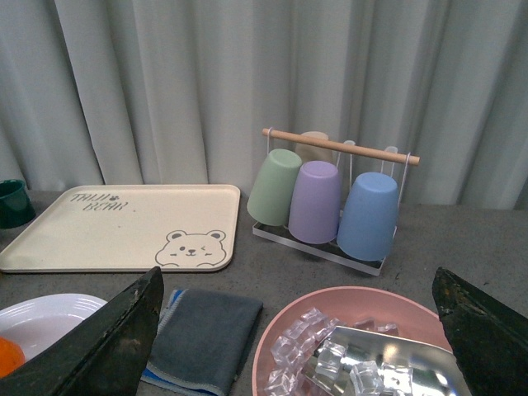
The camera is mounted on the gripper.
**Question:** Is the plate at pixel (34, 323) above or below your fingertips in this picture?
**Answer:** Below

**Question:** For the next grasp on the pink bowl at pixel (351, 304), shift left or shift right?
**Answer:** right

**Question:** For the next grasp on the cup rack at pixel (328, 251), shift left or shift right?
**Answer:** right

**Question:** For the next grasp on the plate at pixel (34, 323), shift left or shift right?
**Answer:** left

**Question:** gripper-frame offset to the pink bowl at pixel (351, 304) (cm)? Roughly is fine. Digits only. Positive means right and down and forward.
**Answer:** (8, 20, 17)

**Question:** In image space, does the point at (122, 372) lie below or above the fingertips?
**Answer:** Below

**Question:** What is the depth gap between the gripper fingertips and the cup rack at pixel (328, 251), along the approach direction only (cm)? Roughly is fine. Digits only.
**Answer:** 34

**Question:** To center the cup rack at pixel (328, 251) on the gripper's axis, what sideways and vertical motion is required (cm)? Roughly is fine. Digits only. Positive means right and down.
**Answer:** (9, 26)

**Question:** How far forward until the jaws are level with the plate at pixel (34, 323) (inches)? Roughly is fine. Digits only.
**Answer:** 8

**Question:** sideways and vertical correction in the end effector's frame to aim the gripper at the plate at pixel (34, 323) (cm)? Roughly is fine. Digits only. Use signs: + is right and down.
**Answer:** (-29, 26)

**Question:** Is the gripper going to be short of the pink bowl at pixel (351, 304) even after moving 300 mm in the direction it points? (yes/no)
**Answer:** No

